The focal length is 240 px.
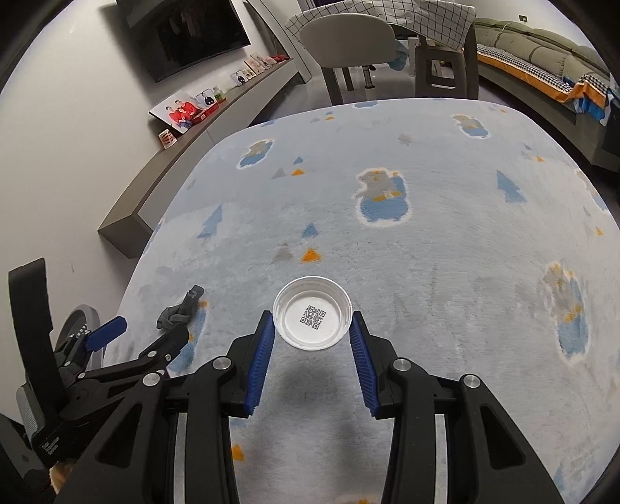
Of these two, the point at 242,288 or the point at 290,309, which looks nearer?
the point at 290,309

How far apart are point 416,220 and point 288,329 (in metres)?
0.144

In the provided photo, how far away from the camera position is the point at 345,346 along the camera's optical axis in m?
0.153

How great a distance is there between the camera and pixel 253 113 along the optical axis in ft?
4.040

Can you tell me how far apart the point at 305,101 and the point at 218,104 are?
1.023 metres

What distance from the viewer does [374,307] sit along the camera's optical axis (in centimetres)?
16.2

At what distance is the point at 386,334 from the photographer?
0.149 m

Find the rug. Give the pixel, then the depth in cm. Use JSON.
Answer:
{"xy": [446, 233], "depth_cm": 17.6}

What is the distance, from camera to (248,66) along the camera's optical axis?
1474mm

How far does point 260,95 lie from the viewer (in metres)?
1.306

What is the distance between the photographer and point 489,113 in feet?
0.883

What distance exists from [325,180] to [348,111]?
0.699 ft

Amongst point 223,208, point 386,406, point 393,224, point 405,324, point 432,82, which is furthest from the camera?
point 432,82

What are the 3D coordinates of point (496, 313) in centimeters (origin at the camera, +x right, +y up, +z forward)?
(13.0, -3.4, 12.9)

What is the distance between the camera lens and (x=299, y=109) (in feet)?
5.505

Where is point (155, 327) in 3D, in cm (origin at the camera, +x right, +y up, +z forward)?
(-16.8, -6.6, 21.0)

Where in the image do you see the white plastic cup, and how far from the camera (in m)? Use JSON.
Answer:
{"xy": [312, 318], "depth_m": 0.126}

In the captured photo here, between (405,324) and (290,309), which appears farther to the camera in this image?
(405,324)

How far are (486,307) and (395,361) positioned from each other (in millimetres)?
110
